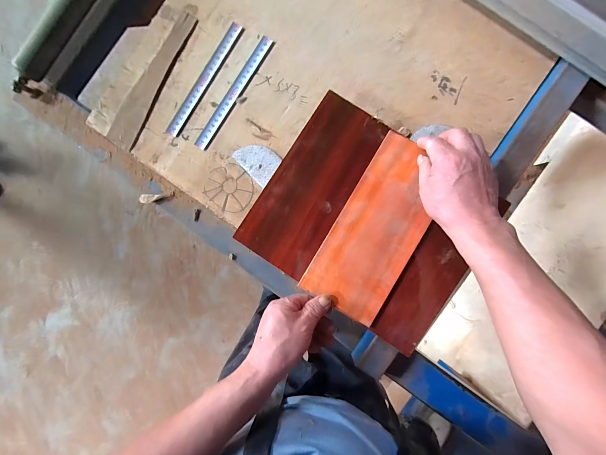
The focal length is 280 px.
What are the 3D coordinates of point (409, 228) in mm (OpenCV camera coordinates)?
(145, 1, 381)

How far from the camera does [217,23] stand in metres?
0.441

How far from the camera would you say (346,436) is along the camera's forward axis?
31.9cm

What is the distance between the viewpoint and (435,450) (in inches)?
16.20

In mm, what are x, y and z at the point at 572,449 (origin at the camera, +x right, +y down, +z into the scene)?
(216, 177, 224)

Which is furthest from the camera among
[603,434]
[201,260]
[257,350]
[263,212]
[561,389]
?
[201,260]

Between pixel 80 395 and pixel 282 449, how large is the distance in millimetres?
1503

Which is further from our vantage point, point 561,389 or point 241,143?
point 241,143

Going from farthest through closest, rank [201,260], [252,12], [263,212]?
[201,260], [252,12], [263,212]

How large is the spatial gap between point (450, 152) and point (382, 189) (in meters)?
0.095

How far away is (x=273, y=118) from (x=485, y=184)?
0.304 meters

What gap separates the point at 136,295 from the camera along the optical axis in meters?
1.293

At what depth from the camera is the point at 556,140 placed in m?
1.155

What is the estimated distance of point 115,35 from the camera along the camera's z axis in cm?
52.6

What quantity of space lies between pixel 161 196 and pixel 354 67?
1.204 ft

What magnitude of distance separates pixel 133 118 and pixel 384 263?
0.443 meters

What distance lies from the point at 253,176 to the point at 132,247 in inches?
44.79

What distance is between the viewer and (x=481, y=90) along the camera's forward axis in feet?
1.394

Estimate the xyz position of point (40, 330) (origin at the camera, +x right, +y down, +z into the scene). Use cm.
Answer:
(-121.9, 47.7, 130.3)

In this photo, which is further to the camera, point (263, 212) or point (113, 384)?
point (113, 384)

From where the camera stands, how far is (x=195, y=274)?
127.4 centimetres

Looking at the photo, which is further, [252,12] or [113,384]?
[113,384]

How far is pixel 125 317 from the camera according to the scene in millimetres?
1306
